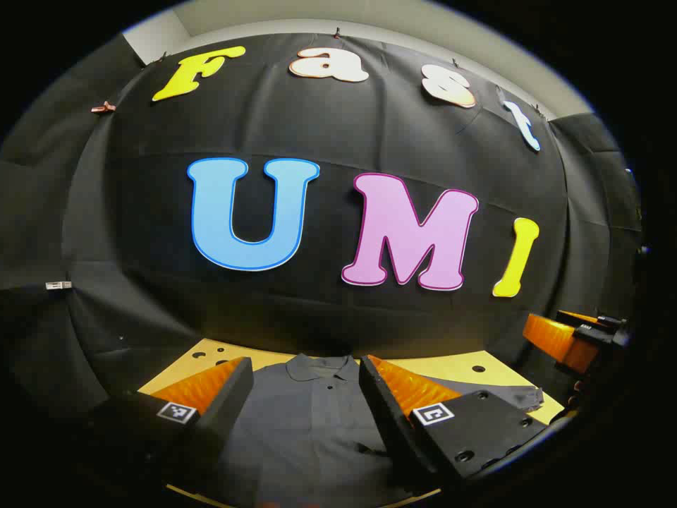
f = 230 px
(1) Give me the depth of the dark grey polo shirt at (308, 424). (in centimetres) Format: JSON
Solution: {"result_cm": 33.2}
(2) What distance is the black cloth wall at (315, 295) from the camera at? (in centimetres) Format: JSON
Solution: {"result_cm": 55.1}
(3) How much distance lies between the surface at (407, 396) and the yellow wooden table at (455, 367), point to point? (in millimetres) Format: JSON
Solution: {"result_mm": 716}
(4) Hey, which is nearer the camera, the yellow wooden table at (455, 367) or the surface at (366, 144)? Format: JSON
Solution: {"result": "surface at (366, 144)"}
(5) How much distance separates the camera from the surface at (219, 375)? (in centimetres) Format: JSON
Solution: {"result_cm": 10.6}
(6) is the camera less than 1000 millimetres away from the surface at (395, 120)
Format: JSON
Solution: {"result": true}
